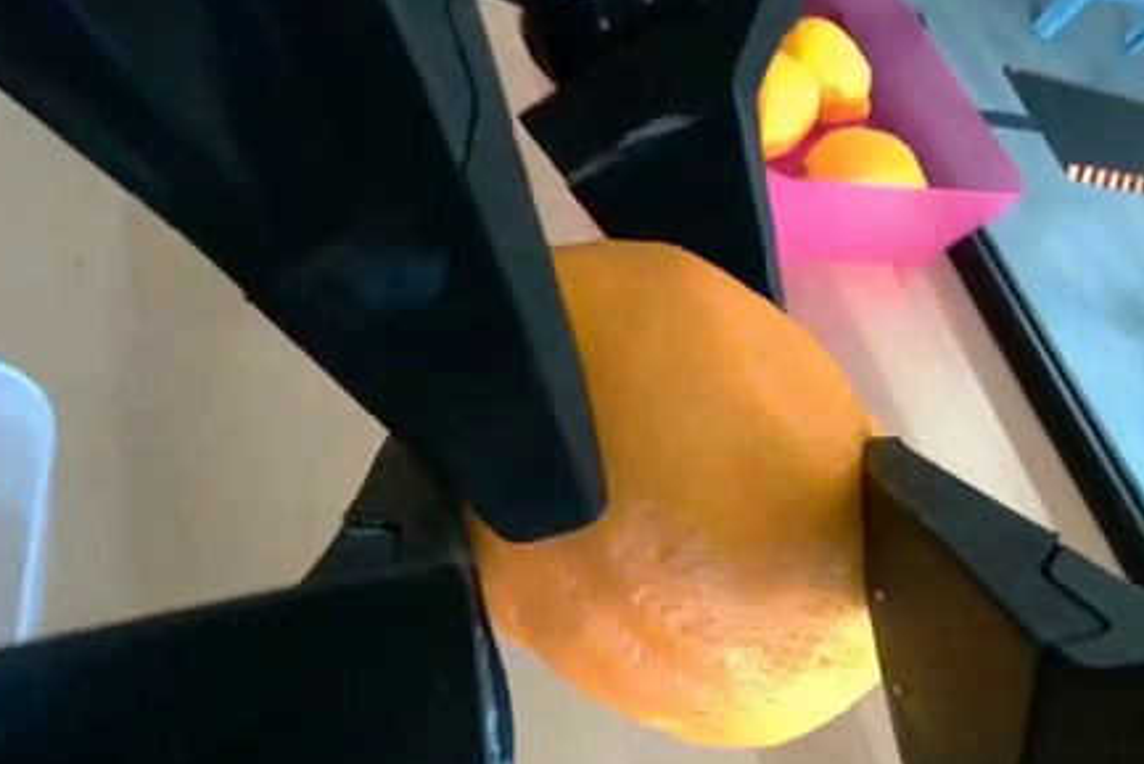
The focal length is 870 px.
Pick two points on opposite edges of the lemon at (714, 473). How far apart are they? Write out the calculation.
True size ≈ 5.1 cm
Edges: (634, 719), (770, 305)
Size in the image = √((770 - 634)² + (719 - 305)²) = 436 px
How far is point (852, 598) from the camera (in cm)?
9.7
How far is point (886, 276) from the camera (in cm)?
48.6
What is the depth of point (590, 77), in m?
0.169
